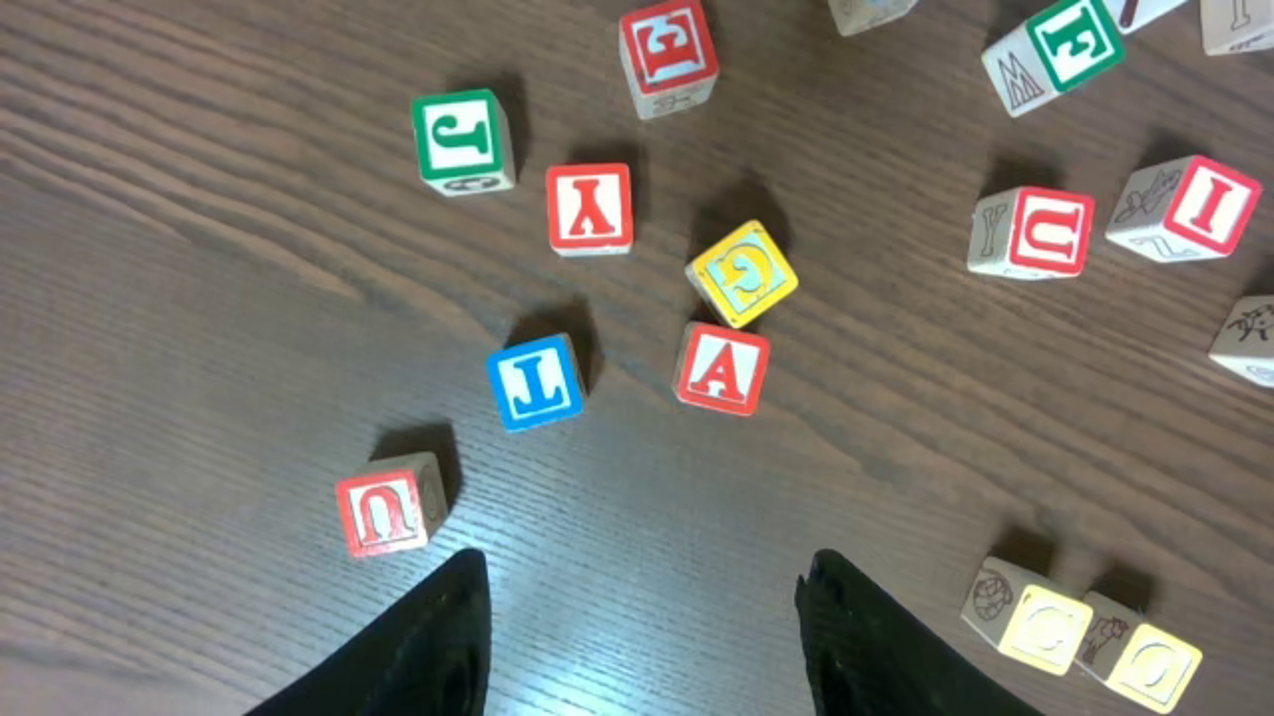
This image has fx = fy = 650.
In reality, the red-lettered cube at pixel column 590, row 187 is 3.0 cm wide.
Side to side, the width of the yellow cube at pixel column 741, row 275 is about 3.2 cm.
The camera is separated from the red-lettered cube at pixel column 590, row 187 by 23.4 cm.
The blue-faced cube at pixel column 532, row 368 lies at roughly 23.9 cm from the camera.
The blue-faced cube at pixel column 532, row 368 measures 3.2 cm across.
